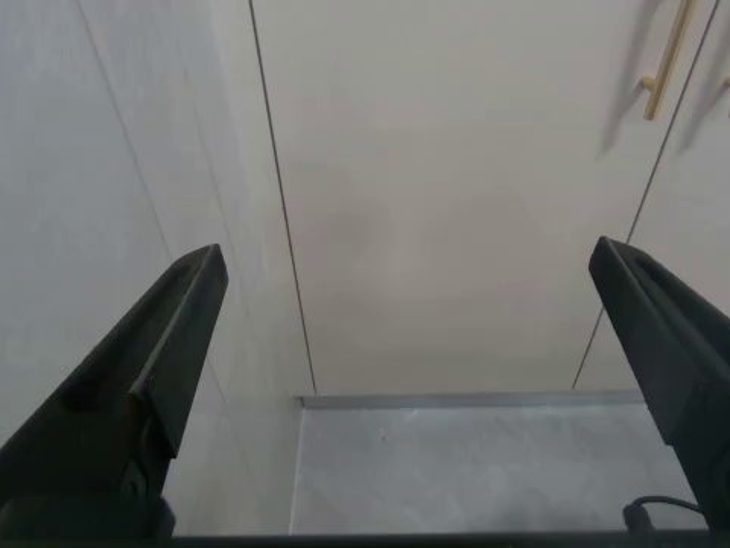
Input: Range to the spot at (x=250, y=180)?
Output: 53.2 centimetres
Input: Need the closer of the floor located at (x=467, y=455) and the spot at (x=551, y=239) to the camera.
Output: the spot at (x=551, y=239)
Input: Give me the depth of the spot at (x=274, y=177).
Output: 52.5 centimetres
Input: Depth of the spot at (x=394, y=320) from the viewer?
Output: 66.3 centimetres
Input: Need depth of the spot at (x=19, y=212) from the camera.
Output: 20.3 centimetres
